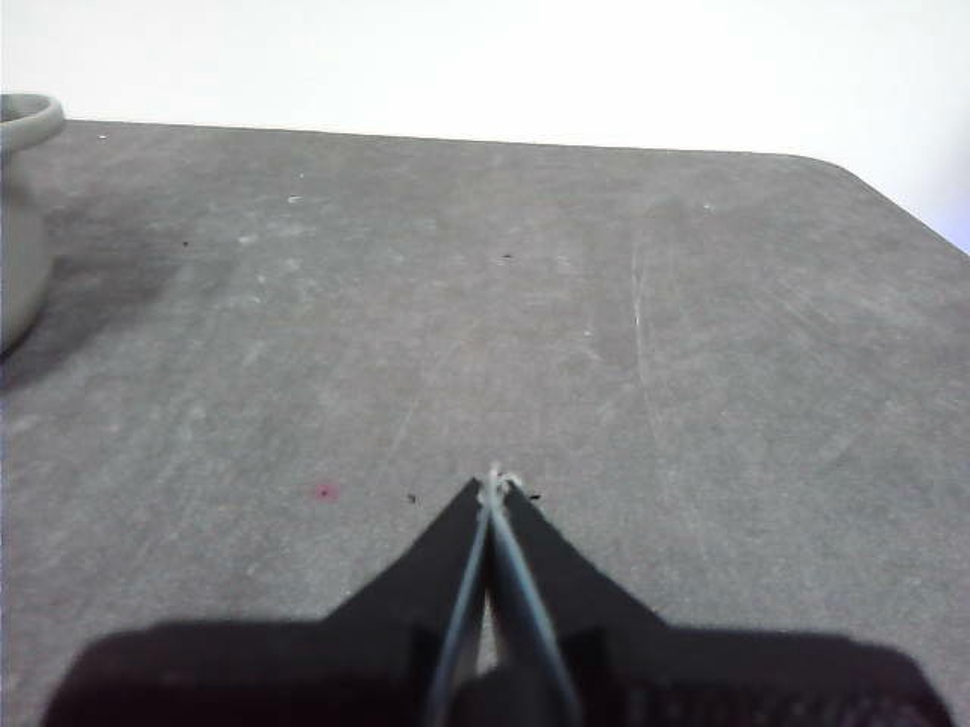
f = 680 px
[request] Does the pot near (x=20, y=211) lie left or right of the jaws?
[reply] left
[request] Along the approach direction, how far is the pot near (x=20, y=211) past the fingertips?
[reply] 23 centimeters
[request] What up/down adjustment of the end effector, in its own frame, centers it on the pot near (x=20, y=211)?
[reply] up 2 centimeters
